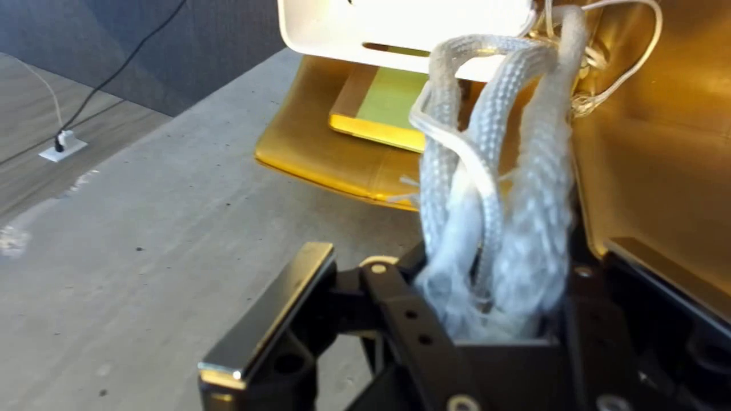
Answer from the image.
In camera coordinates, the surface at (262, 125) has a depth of 85.2 cm.
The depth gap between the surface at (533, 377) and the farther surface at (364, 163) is 44.4 cm.
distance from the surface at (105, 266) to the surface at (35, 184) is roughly 131.1 cm
